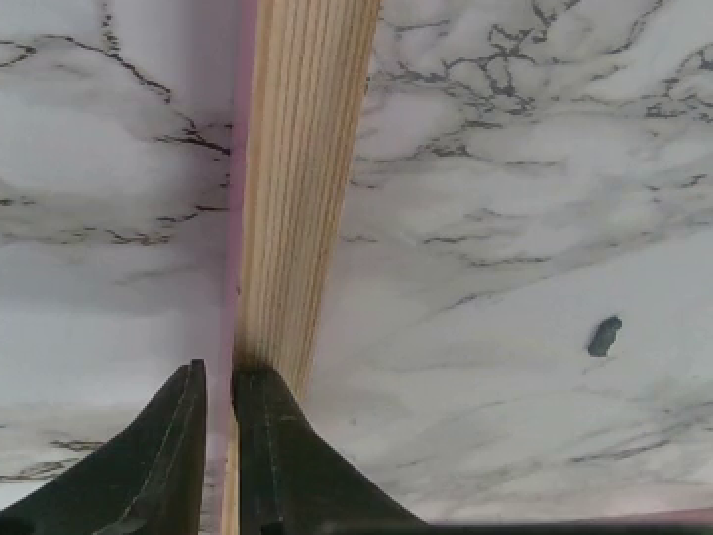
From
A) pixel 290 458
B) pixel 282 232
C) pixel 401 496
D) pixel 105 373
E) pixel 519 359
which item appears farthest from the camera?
pixel 401 496

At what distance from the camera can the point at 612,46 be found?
0.444ft

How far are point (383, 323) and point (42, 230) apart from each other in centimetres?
7.7

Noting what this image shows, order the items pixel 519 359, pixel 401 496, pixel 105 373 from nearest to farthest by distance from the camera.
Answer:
pixel 105 373 < pixel 519 359 < pixel 401 496

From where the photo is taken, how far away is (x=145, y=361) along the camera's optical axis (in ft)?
0.551

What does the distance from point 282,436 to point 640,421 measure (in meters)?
0.159

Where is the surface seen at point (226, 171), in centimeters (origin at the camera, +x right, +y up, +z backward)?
(-2.3, 1.7, -13.6)

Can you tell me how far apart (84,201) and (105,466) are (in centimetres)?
6.0

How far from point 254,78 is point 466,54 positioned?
0.036m

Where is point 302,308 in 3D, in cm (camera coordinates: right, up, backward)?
(-1.0, -0.7, -14.2)

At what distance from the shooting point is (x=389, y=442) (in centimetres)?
21.2

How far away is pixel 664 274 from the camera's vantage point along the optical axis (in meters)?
0.183

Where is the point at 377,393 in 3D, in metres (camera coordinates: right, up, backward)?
(0.005, -0.031, -0.194)

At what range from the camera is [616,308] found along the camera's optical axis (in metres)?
0.189

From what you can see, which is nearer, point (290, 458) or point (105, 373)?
point (290, 458)

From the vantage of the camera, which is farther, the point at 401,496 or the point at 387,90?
the point at 401,496

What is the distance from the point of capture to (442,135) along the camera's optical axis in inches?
5.54

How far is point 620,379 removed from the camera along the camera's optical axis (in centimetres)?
21.2

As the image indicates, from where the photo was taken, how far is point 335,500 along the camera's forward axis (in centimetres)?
8.2

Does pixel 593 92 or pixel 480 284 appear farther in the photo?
pixel 480 284

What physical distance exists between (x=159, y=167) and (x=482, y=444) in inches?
5.22

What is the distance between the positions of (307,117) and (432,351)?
0.084m

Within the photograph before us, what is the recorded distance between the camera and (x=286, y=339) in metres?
0.146
